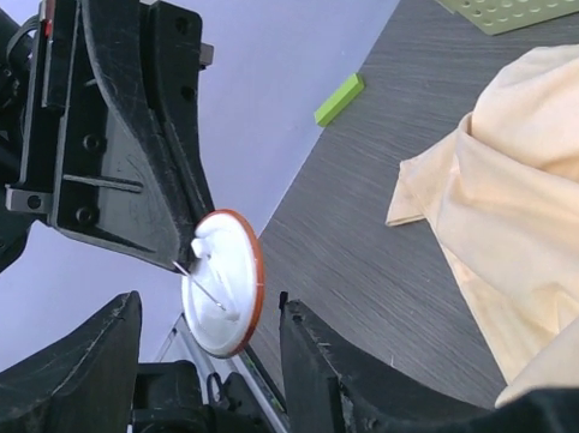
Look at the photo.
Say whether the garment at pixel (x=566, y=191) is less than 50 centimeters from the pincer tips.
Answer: yes
